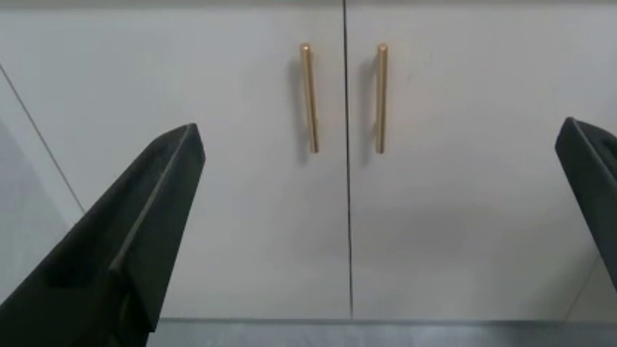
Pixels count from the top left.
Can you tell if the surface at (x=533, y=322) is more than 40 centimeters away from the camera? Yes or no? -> Yes.
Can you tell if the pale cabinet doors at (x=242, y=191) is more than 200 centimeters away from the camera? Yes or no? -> No.
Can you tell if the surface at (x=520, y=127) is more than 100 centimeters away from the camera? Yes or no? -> No.
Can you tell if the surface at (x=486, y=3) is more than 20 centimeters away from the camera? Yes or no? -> Yes.
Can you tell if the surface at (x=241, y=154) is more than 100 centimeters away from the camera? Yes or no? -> No.
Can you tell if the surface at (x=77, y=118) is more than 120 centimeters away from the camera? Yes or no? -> No.
